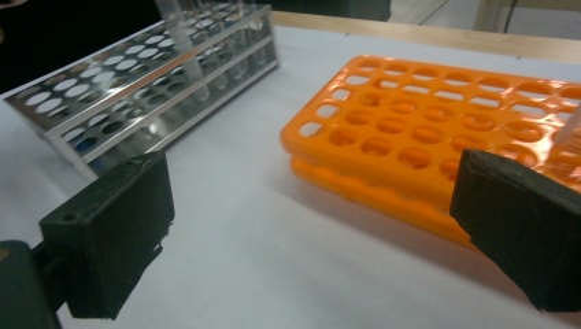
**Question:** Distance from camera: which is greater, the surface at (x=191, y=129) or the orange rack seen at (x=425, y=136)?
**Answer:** The surface at (x=191, y=129), it's more distant.

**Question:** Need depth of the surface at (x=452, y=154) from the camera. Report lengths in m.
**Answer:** Around 0.16 metres.

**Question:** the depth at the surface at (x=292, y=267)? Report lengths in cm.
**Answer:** Depth: 18 centimetres.

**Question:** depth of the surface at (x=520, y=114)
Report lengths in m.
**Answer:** I'd say 0.18 metres.

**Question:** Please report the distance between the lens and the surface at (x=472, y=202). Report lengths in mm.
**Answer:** The camera is 80 millimetres from the surface at (x=472, y=202).

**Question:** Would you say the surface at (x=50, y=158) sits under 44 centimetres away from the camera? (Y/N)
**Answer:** Y.

